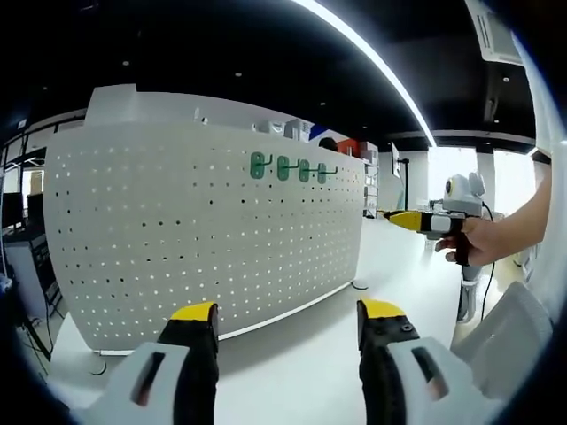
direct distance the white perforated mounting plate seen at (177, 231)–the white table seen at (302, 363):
28.8 cm
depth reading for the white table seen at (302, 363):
24.2 cm
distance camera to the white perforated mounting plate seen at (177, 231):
23.3 cm
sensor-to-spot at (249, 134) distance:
28.0 cm
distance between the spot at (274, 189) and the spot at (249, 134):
10.5 cm
